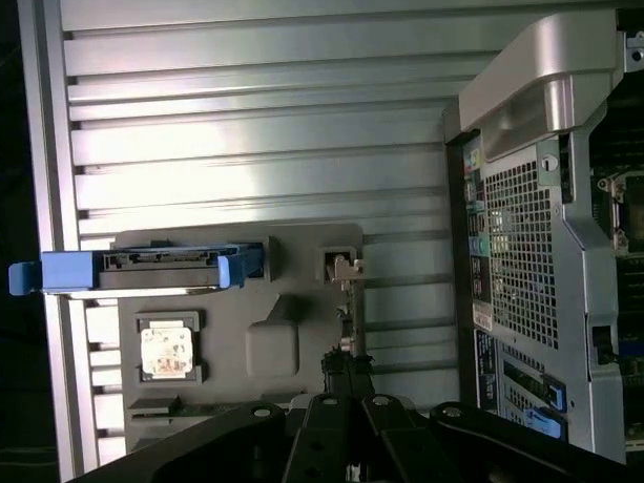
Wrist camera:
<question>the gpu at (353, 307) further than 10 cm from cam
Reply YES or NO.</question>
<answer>YES.</answer>
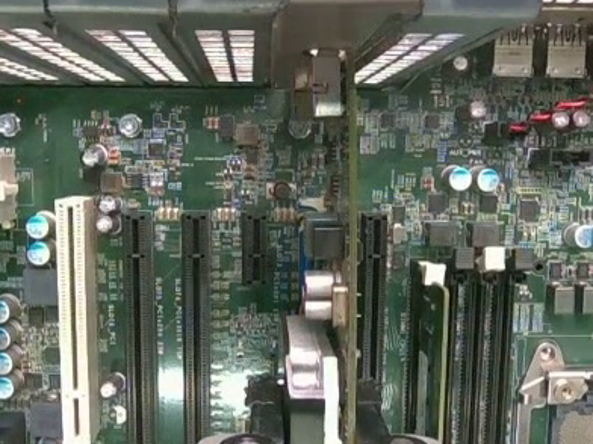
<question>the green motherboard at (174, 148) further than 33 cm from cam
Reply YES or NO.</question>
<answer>NO.</answer>
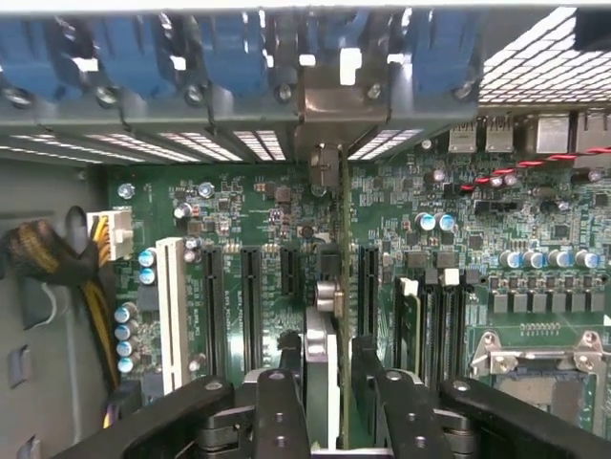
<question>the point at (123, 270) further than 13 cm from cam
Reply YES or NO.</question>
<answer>YES.</answer>
